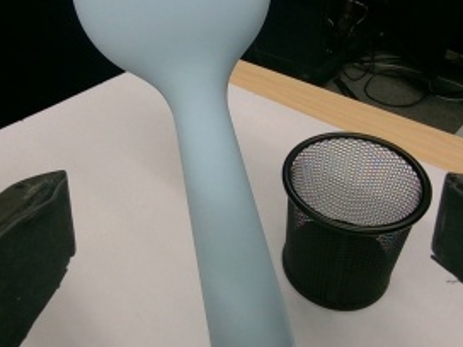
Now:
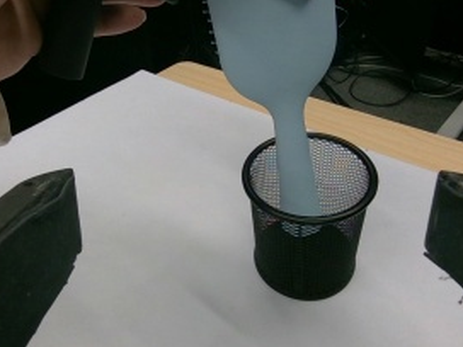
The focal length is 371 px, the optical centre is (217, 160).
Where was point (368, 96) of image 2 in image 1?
[383, 95]
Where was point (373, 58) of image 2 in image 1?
[391, 58]
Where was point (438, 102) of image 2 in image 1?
[454, 106]
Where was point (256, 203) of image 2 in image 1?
[297, 204]
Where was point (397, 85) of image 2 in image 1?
[413, 87]
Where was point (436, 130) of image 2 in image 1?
[454, 133]
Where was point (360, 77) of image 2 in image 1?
[376, 76]
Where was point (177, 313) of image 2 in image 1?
[201, 315]
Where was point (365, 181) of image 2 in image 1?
[415, 189]
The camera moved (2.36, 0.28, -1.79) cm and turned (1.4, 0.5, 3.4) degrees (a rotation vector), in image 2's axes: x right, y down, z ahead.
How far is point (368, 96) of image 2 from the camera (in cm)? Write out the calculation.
In image 1: (383, 95)
Lens distortion: small
With the camera's turn undone = (383, 95) rotated by (-1.4, -0.5, -3.4) degrees = (375, 95)
Shift in x = 375 - 368 = 7 px, too small to triangulate
Depth by eye ≈ 169.0 cm
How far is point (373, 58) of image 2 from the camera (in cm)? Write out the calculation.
In image 1: (391, 58)
Lens distortion: small
With the camera's turn undone = (391, 58) rotated by (-1.4, -0.5, -3.4) degrees = (380, 58)
Shift in x = 380 - 373 = 7 px, too small to triangulate
Depth by eye ≈ 192.9 cm
